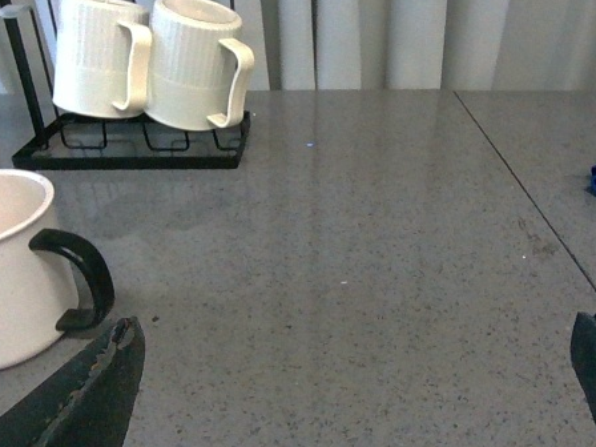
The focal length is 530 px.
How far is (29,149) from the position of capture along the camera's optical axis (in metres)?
0.548

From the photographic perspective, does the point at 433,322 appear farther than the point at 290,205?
No

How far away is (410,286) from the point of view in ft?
1.178

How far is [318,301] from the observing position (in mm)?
347

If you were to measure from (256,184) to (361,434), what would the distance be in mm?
274

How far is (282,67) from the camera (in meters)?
0.731

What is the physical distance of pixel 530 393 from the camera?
0.283 meters

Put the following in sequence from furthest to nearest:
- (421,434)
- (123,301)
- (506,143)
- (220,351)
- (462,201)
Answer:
(506,143) > (462,201) > (123,301) > (220,351) > (421,434)

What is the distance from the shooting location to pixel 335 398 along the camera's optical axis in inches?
11.09

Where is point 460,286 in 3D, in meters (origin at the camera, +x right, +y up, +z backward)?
(0.110, -0.043, -0.358)

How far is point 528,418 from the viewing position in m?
0.269

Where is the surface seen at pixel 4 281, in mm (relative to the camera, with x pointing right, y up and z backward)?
(-150, -30, -271)

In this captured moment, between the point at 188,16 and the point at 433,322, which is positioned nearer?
the point at 433,322

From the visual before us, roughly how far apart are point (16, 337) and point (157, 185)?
0.733 ft

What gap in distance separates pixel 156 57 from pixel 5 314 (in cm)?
24.9

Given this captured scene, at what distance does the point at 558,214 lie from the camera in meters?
0.435

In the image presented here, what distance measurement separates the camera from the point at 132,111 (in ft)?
1.533

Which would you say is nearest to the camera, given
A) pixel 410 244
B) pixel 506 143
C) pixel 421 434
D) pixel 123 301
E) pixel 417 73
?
pixel 421 434

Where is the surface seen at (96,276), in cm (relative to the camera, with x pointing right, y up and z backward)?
(-10.8, -2.8, -28.3)

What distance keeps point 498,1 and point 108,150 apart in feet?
1.693

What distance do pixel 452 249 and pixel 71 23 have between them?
36.1 centimetres

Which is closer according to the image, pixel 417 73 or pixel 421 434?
pixel 421 434

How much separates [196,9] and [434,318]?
0.319 m
